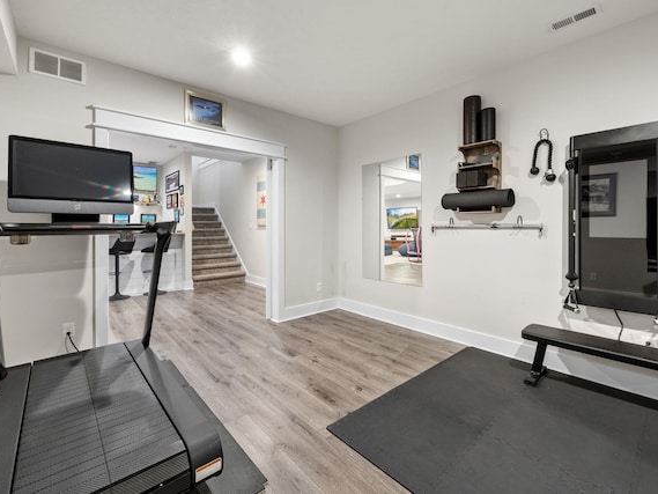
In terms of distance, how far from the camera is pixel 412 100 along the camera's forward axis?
12.3ft

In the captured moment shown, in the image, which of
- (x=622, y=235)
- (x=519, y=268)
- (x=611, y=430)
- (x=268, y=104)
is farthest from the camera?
(x=268, y=104)

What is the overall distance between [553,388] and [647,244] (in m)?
1.26

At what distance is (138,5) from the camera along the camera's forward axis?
2.10 m

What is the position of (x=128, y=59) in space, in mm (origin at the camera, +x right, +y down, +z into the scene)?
(-1756, -1645, 2745)

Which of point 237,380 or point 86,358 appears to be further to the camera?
point 237,380

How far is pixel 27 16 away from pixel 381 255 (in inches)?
157

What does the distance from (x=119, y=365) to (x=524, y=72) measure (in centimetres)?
403

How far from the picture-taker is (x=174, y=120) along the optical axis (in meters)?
3.13

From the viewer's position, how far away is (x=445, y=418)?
2066mm

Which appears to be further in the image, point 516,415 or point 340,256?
point 340,256

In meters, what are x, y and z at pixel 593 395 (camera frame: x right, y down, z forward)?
(1.94, 1.09, 2.32)

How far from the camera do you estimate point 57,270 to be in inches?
100

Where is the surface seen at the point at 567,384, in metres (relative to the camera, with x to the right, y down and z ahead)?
(1.87, 1.08, 2.48)

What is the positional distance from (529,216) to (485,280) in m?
0.73

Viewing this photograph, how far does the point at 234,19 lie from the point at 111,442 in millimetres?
2653

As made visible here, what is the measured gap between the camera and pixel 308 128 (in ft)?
14.3

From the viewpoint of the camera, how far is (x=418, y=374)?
2.68 meters

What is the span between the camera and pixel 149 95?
118 inches

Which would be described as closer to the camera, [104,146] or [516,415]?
[516,415]

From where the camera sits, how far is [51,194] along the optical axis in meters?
2.20

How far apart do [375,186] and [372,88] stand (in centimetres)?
131

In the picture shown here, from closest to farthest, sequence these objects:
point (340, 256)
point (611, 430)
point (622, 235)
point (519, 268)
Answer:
1. point (611, 430)
2. point (622, 235)
3. point (519, 268)
4. point (340, 256)
